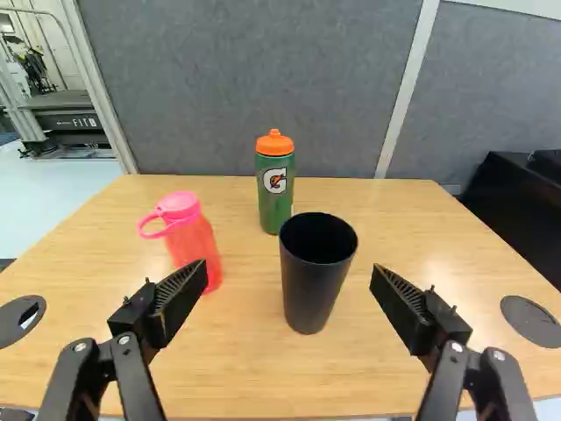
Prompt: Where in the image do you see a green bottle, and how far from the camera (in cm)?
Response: (x=275, y=194), 42 centimetres

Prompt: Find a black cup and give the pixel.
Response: (x=314, y=286)

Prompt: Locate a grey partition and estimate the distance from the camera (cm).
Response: (x=263, y=70), 56 centimetres

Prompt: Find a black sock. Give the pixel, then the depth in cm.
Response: Black sock not visible

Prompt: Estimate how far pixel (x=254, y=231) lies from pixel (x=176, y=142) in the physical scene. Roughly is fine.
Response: 43 centimetres

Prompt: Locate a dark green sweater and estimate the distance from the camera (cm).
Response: Not in the image

